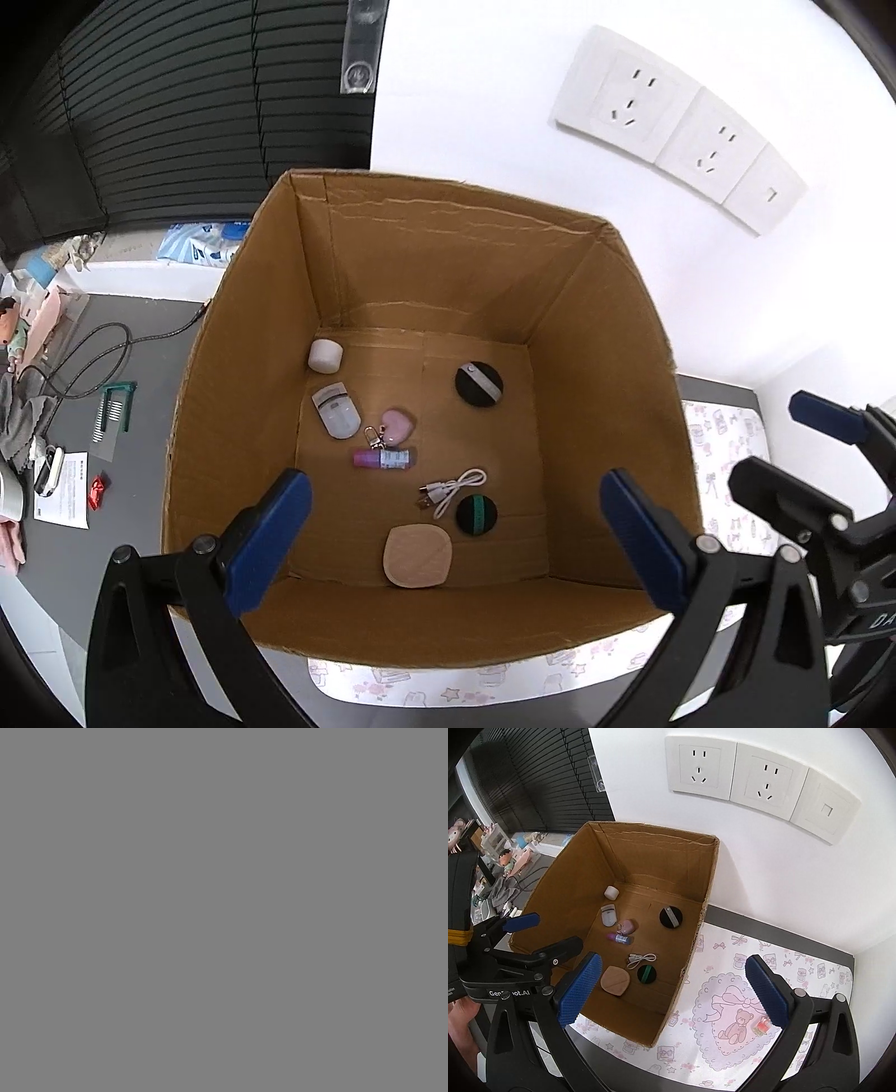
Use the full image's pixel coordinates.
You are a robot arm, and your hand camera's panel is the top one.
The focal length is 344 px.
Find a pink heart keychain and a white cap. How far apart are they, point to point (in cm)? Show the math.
Pink heart keychain: pixel (399, 427), depth ≈ 33.8 cm
White cap: pixel (326, 356), depth ≈ 34.1 cm
Difference across the image ≈ 10.7 cm
Depth difference = 34.1 − 33.8 = 0.3 cm
Straight-line distance = √(difference across the image² + depth difference²) = √(10.7² + 0.3²) = 10.7 cm
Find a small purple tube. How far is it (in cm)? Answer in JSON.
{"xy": [385, 458], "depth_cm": 32.1}
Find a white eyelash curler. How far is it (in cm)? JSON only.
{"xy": [337, 418], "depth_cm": 33.0}
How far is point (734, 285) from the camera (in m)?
0.303
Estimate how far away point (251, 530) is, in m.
0.071
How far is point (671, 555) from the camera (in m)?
0.063
